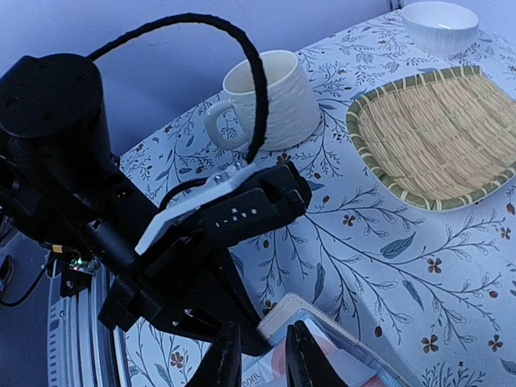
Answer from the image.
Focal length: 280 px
The up/down offset of the mug @ (294, 113) from the tool axis, in the gripper's own frame, is 0.04 metres up.
In the gripper's forward direction, the gap from the tips to the mug @ (294, 113) measures 0.23 metres.
Taken left-right from the claw, the mug @ (294, 113) is located 0.04 metres right.
